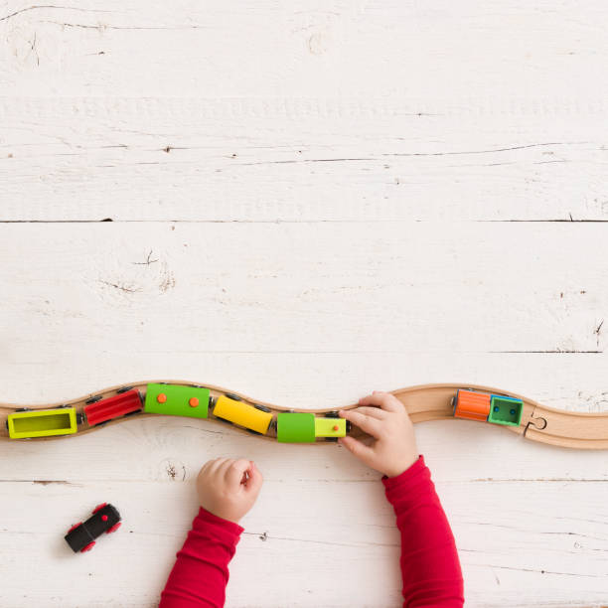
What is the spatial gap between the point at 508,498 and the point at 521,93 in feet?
1.76

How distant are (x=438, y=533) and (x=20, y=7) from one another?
2.82 feet

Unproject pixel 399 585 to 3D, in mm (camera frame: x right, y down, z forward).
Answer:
(125, 368, 771)

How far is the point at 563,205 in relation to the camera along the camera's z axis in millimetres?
783

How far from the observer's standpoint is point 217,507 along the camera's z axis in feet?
2.42

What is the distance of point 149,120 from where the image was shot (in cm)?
76

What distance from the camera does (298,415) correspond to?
2.39 feet

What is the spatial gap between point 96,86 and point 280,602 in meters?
0.71

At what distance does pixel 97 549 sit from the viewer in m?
0.76

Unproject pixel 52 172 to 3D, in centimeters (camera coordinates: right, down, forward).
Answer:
(-33, -17, 76)

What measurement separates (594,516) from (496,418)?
207 mm

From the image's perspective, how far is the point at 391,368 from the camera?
0.77 m

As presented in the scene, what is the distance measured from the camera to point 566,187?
783 millimetres

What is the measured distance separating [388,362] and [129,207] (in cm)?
39

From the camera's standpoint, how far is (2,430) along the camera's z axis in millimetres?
742

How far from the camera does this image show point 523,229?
0.78 metres

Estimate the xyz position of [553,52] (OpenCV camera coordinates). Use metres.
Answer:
(0.33, -0.33, 0.78)

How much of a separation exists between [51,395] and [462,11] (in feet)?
2.41
